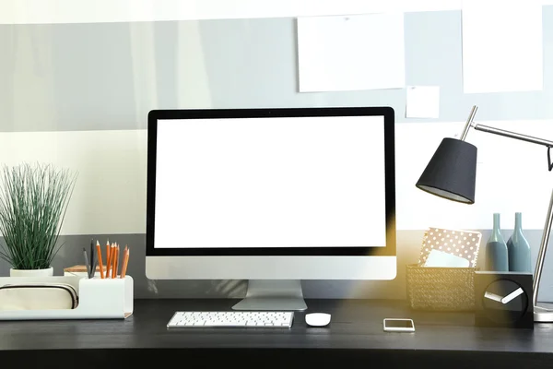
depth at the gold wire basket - 238 cm
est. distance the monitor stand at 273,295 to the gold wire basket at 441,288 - 43 cm
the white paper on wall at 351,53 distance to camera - 268 cm
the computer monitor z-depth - 243 cm
